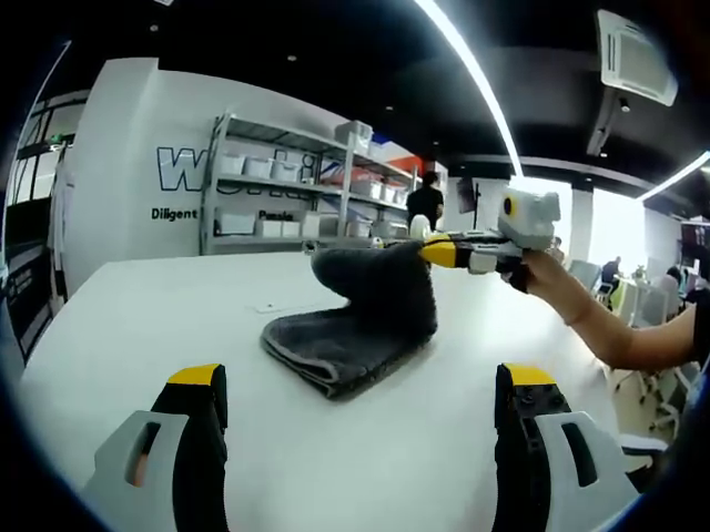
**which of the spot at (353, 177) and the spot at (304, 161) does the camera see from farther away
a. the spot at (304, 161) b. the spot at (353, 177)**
b

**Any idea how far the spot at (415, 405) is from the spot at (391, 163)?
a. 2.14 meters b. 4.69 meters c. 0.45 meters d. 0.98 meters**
b

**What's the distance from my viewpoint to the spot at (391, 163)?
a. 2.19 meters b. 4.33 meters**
b

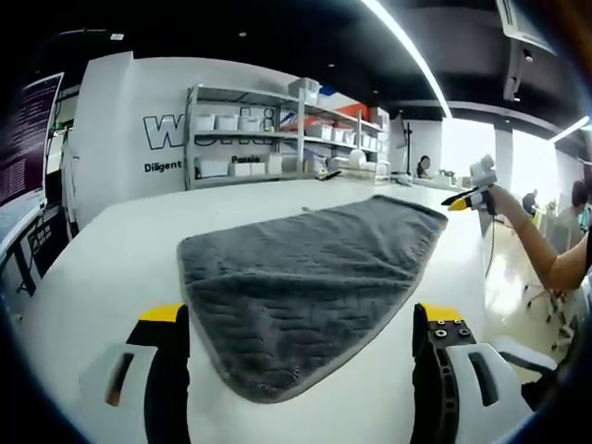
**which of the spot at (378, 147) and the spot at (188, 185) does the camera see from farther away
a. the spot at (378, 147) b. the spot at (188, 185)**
a

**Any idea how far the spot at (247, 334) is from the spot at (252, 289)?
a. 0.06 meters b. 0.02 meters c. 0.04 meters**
a

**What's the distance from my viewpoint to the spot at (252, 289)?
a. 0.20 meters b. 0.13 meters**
a

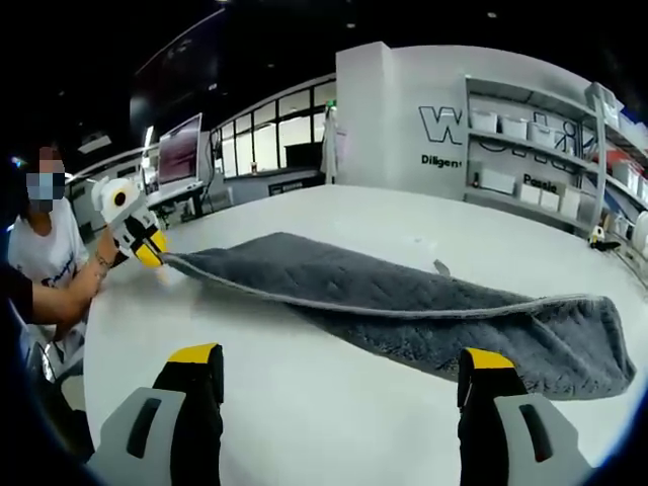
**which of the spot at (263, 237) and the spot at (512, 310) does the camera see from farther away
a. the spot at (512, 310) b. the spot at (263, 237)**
b

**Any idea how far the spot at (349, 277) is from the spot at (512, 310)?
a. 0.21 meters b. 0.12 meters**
a

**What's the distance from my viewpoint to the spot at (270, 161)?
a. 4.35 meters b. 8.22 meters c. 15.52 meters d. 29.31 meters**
a

